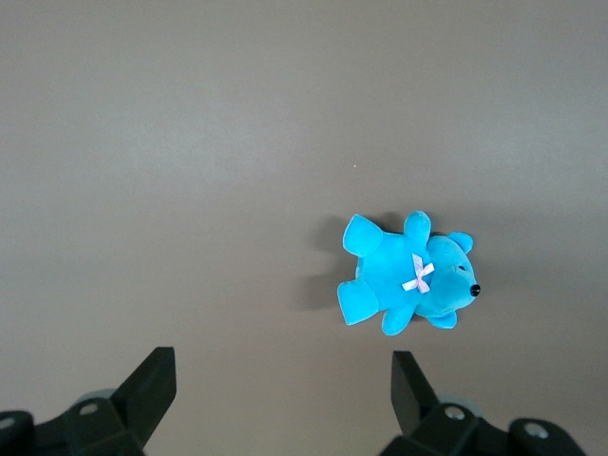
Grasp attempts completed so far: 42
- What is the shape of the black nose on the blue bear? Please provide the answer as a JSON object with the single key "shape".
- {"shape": "round"}
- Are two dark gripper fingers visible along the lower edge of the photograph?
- Yes, two are visible.
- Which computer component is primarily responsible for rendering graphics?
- The graphics processing unit (GPU)
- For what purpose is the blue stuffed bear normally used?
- Playing and cuddling
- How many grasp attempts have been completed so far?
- 42 grasp attempts
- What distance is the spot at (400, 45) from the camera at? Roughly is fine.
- 50 centimeters
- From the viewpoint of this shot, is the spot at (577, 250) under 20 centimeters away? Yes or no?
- no
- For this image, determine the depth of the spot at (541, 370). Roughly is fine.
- 56 centimeters
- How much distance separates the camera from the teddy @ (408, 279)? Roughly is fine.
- 49 centimeters
